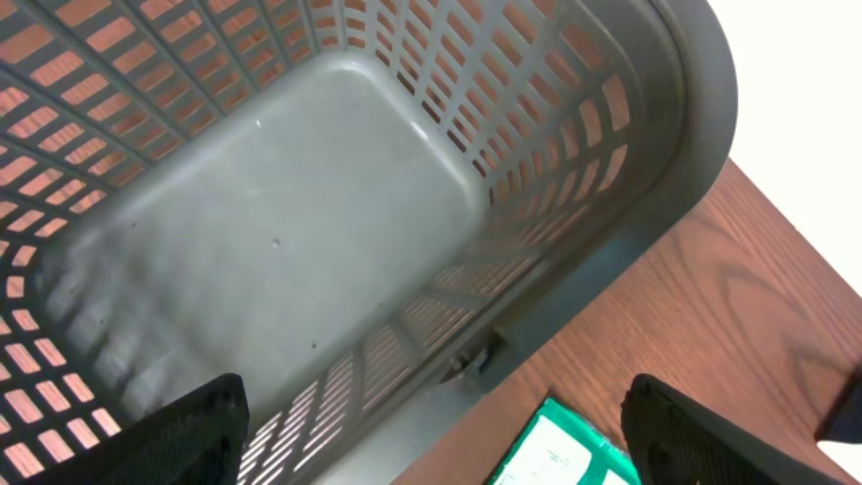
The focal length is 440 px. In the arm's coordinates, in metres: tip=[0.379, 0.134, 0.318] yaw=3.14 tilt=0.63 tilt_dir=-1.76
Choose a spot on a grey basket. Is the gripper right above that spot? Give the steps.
Grey basket: at (563, 99)
Where the gripper would land: (387, 334)
Offset right in the picture: about 0.110 m
Offset up in the picture: about 0.162 m
Picture right, in the arm's axes = (cos(yaw), sin(yaw)) = (cos(3.14), sin(3.14)) = (-1.000, 0.002)
Picture up, in the arm's axes = (-sin(yaw), cos(yaw)) = (-0.002, -1.000)
Move = offset right * picture right + offset up * picture up = 0.110 * (-1.000, 0.002) + 0.162 * (-0.002, -1.000) = (-0.110, -0.162) m
New position = tip + move = (0.379, 0.134) + (-0.110, -0.162) = (0.269, -0.028) m
Distance to move = sqrt((-0.110)^2 + (-0.162)^2) = 0.196 m
Lined up (within 0.02 m)? 0.196 >= 0.02, so no
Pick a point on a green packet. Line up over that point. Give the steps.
Green packet: at (560, 453)
Where the gripper would land: (387, 334)
Offset right in the picture: about 0.164 m
Offset up in the picture: about -0.109 m
Picture right, in the arm's axes = (cos(yaw), sin(yaw)) = (cos(3.14), sin(3.14)) = (-1.000, 0.002)
Picture up, in the arm's axes = (-sin(yaw), cos(yaw)) = (-0.002, -1.000)
Move = offset right * picture right + offset up * picture up = 0.164 * (-1.000, 0.002) + (-0.109) * (-0.002, -1.000) = (-0.164, 0.109) m
New position = tip + move = (0.379, 0.134) + (-0.164, 0.109) = (0.215, 0.243) m
Distance to move = sqrt((-0.164)^2 + 0.109^2) = 0.197 m
Lined up before the move (within 0.02 m)? 0.197 >= 0.02, so no
